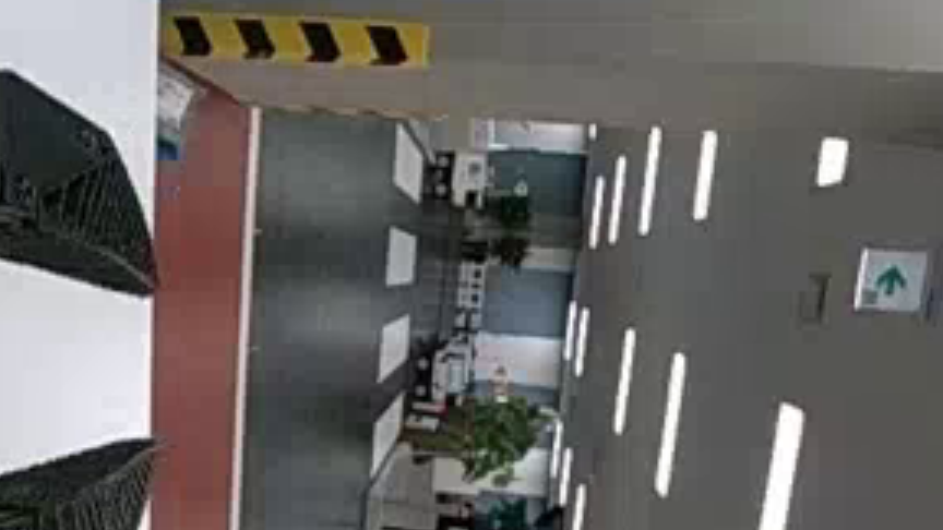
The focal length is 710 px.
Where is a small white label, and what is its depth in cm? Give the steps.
Position in the image: (892, 279)
Edge pixels: (860, 278), (925, 284)
Size in the image = √((925 − 860)² + (284 − 278)²) = 65 px
Actual size ≈ 23.4 cm
Depth = focal length × actual size / size in the image = 710 × 23.4 / 65 = 255.6 cm
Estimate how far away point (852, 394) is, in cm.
322.3
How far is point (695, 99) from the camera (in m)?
2.16
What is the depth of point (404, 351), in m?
8.09
